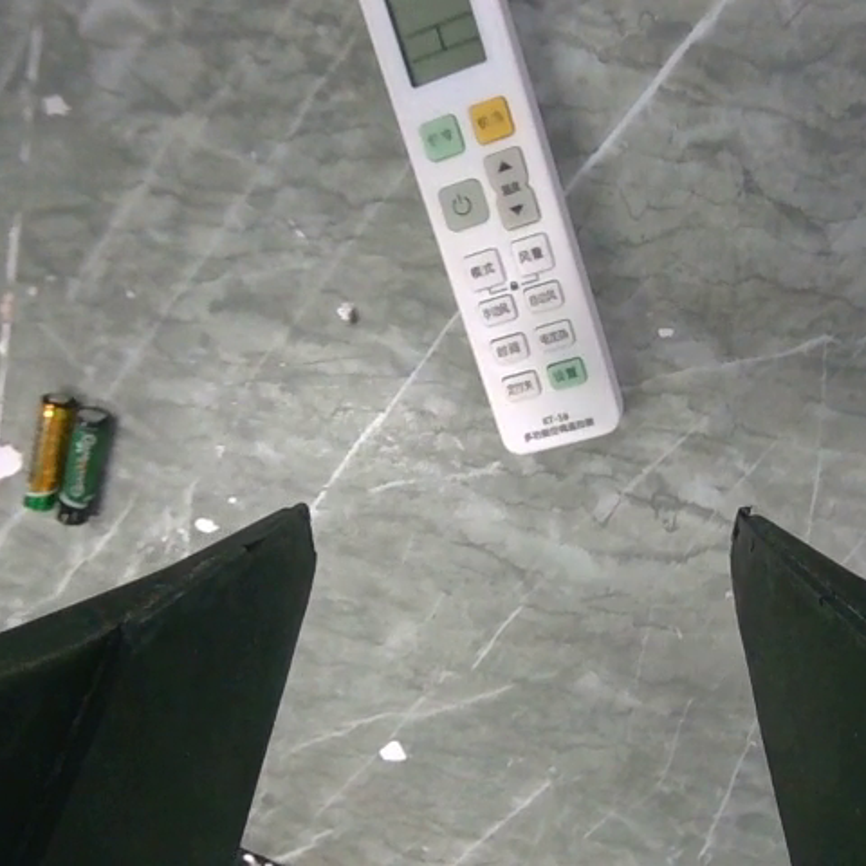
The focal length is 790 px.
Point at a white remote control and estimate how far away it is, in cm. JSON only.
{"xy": [446, 40], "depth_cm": 20.1}
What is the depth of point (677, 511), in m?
0.245
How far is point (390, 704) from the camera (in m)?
0.281
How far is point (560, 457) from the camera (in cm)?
24.6
